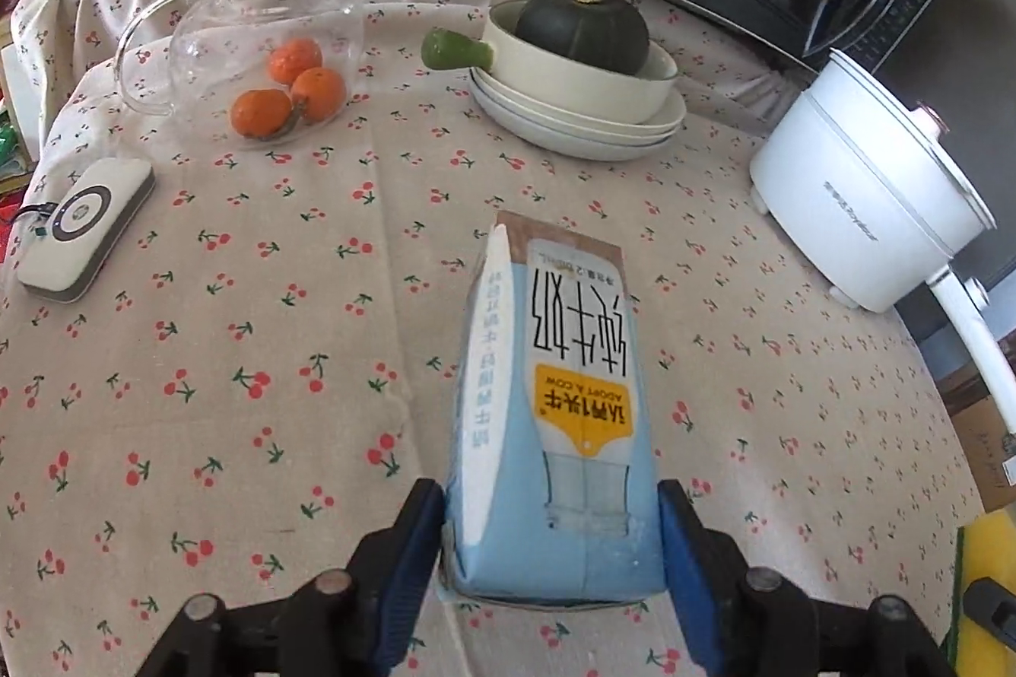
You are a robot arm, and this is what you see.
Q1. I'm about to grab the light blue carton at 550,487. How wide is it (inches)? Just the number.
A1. 1.9

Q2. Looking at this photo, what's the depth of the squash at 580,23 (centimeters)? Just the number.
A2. 25.2

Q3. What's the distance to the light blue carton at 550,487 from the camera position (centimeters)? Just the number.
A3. 10.1

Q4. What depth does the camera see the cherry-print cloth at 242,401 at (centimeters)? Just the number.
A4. 16.3

